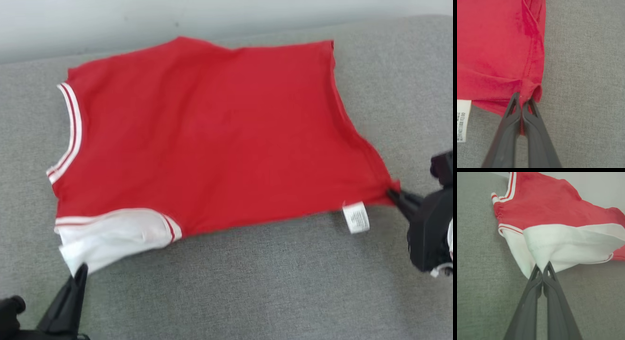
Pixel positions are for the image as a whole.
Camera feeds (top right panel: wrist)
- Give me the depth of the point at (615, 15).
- 22.1 centimeters
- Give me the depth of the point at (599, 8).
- 22.1 centimeters
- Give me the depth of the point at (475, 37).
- 17.5 centimeters
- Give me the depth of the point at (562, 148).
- 15.4 centimeters
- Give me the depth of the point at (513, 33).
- 18.4 centimeters
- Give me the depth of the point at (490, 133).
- 14.8 centimeters
